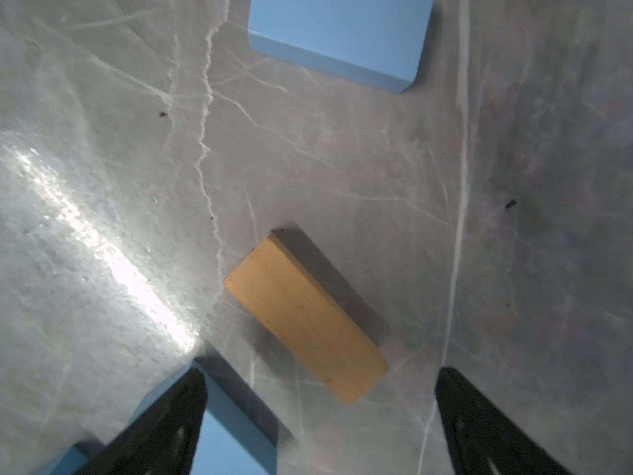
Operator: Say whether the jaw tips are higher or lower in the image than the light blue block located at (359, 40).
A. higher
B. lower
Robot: B.
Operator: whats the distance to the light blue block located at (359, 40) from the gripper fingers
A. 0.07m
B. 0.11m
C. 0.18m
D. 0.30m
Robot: B.
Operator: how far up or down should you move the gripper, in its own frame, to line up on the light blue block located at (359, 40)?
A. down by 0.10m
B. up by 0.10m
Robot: B.
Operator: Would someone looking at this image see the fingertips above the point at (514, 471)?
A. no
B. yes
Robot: B.
